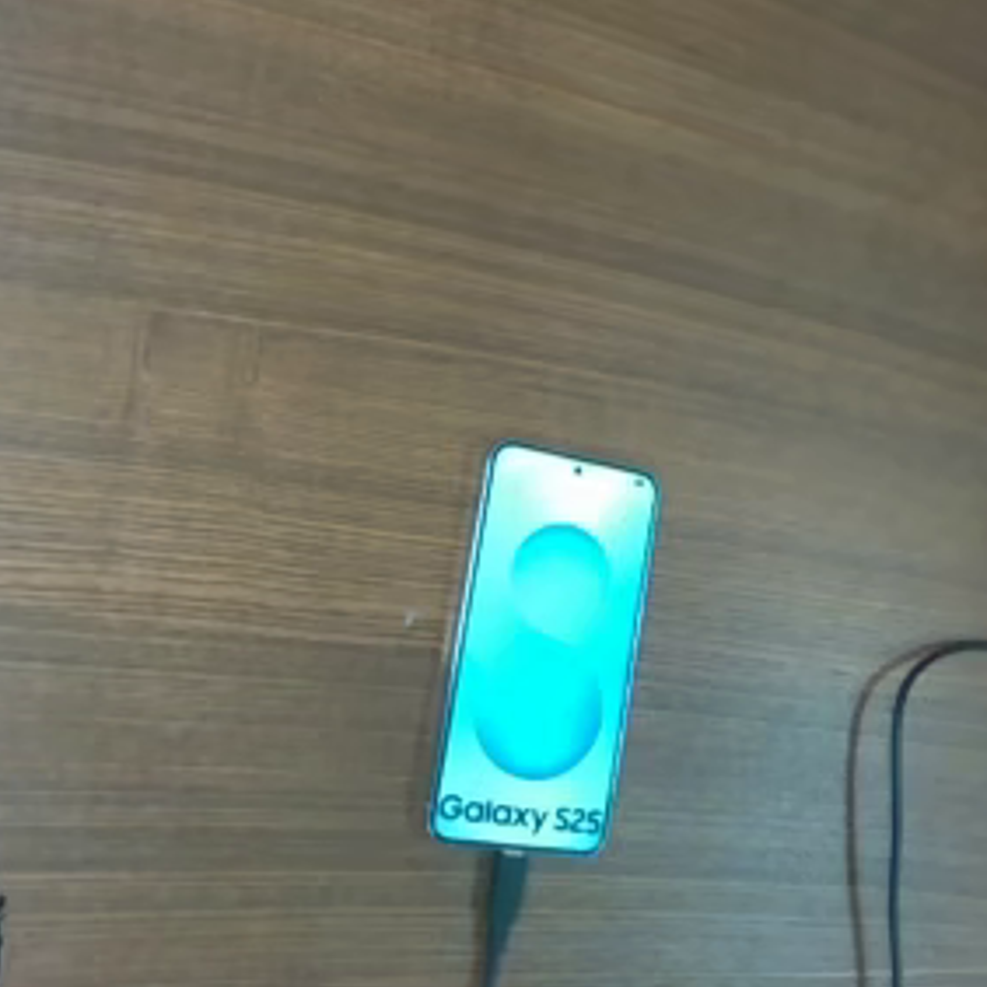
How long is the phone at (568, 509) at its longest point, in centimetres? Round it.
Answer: around 15 cm
